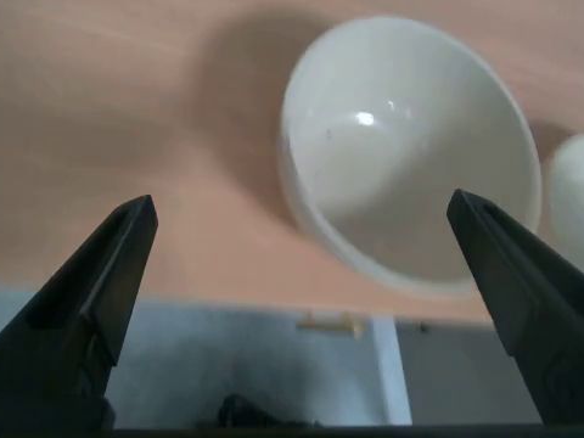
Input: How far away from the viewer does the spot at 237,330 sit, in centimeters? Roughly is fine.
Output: 92 centimeters
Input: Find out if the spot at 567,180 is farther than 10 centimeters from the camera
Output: Yes
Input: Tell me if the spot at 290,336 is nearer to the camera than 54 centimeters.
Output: No
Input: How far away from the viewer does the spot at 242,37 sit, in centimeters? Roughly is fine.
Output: 22 centimeters
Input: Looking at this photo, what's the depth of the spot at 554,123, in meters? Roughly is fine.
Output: 0.28 meters
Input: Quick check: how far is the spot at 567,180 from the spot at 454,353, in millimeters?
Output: 497 millimeters
